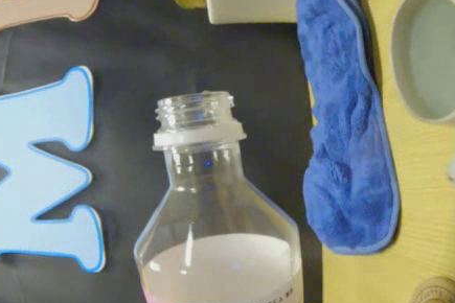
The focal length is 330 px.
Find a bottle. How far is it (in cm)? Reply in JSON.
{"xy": [218, 242], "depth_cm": 9.8}
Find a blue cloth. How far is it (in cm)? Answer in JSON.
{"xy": [353, 201], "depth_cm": 33.4}
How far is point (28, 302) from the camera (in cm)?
56.4
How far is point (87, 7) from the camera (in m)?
0.597
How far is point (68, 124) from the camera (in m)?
0.580
